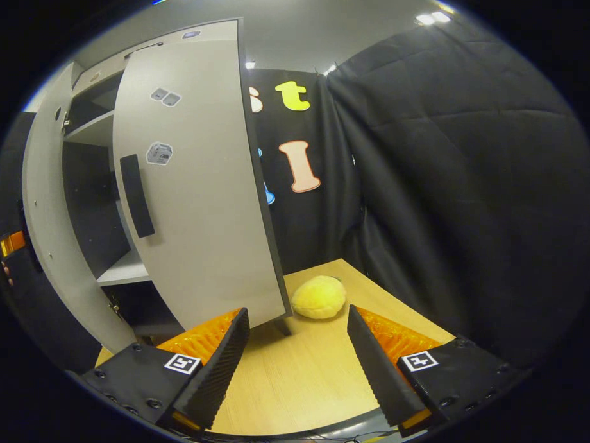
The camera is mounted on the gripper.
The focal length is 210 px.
### Tell me how far into the scene the spot at pixel (279,138) sits, measured from the camera.
(1) 127.9 in
(2) 38.9 in
(3) 70.6 in
(4) 231.9 in
2

### Tell me how far into the scene the spot at pixel (191,236) sits, measured from the camera.
(1) 6.3 in
(2) 3.0 in
(3) 26.6 in
(4) 12.9 in
4

### Tell me how far into the scene the spot at pixel (240,187) sits, measured from the camera.
(1) 14.6 in
(2) 2.0 in
(3) 3.9 in
(4) 7.5 in
1

### Tell me how far into the scene the spot at pixel (202,237) sits, measured from the camera.
(1) 7.1 in
(2) 13.5 in
2

### Tell me how far into the scene the spot at pixel (201,293) sits, measured from the camera.
(1) 40.7 in
(2) 23.7 in
(3) 13.8 in
(4) 8.0 in
3

### Tell me how far into the scene the spot at pixel (155,119) sits, measured from the camera.
(1) 25.4 in
(2) 6.2 in
(3) 9.9 in
(4) 15.8 in
3

### The spot at pixel (186,318): more than 6 in from the lens or not?
(1) No
(2) Yes
2

